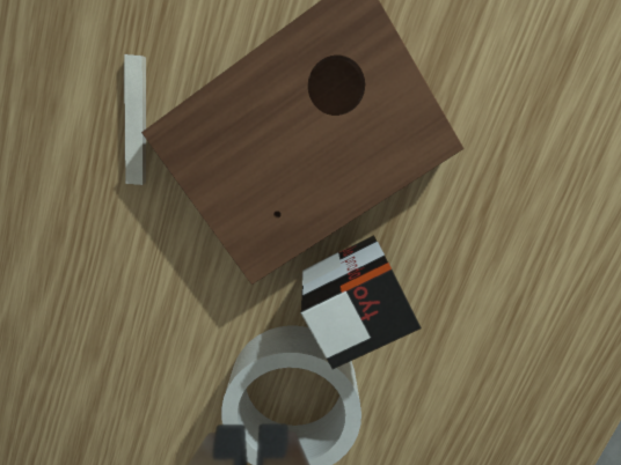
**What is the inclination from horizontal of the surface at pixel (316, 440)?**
90°.

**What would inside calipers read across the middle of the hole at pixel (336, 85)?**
3.6 cm.

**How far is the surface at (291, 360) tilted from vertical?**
90°.

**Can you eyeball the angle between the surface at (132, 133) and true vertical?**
90°.

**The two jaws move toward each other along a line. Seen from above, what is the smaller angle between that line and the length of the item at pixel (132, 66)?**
85°.

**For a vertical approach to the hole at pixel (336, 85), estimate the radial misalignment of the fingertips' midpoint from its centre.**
8.5 cm.

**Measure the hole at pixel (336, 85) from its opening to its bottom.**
2.4 cm.

